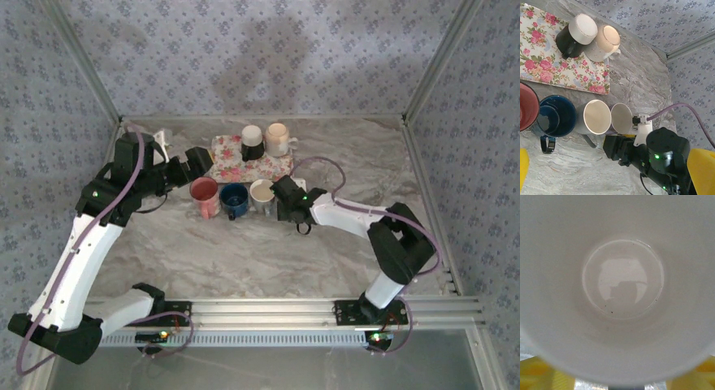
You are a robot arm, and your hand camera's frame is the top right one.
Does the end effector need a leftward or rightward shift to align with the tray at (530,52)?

Left

